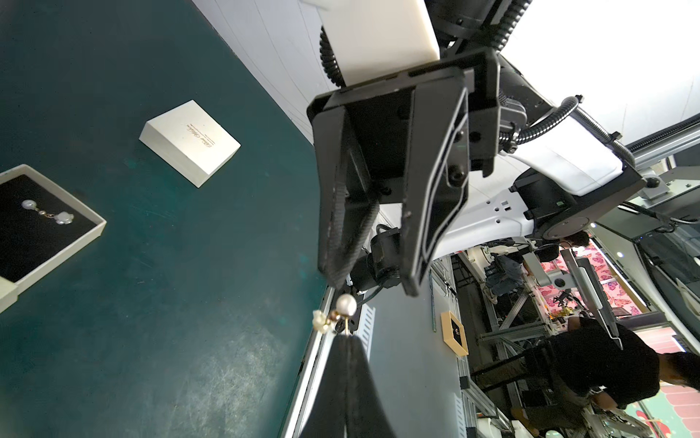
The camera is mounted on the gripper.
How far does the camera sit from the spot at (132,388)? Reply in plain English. Close to 0.223 metres.
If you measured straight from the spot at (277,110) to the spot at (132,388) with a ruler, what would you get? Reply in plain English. ~0.531 metres
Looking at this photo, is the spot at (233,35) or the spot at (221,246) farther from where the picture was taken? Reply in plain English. Farther: the spot at (233,35)
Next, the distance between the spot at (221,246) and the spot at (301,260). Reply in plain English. approx 0.142 metres
